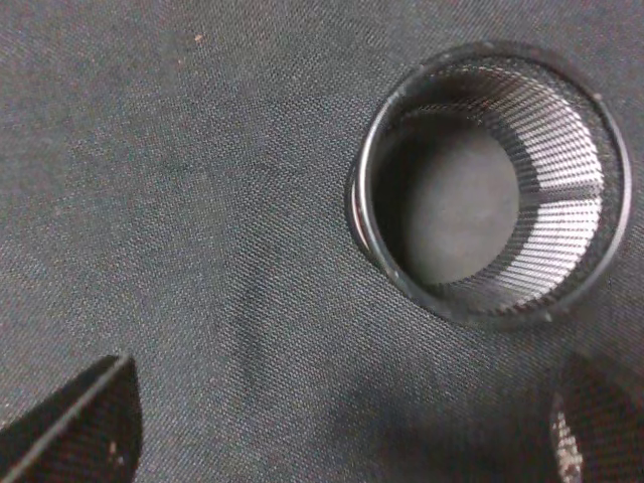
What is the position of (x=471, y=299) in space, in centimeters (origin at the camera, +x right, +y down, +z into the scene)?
(5.2, 2.0, 22.0)

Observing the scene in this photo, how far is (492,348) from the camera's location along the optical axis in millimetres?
274

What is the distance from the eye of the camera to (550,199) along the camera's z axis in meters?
0.238

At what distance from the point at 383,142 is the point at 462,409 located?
4.84 inches

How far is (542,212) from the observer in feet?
0.800

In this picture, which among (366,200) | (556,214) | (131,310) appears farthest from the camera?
(131,310)

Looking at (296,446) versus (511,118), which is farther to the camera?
(296,446)

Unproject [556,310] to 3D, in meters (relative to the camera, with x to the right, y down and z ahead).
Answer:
(0.069, 0.020, 0.186)

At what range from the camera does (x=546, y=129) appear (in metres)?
0.221

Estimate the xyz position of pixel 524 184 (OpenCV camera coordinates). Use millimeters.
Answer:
(84, -26, 263)

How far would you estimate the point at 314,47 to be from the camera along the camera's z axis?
27.3 centimetres

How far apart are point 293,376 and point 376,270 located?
60 millimetres

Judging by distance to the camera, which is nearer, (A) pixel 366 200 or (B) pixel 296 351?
(A) pixel 366 200

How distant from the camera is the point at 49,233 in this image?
0.883ft

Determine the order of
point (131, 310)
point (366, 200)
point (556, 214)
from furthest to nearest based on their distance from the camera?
point (131, 310) → point (556, 214) → point (366, 200)

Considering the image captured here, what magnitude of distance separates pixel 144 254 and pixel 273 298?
6.0 centimetres

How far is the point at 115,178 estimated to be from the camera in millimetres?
270

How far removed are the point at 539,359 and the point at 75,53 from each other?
0.245 m

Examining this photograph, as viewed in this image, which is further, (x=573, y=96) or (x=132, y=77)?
(x=132, y=77)

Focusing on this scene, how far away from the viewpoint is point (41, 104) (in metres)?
0.269

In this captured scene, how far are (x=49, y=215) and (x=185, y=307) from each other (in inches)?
2.80

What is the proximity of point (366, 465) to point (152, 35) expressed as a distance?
212 millimetres

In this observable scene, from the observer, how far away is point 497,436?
27.3 cm
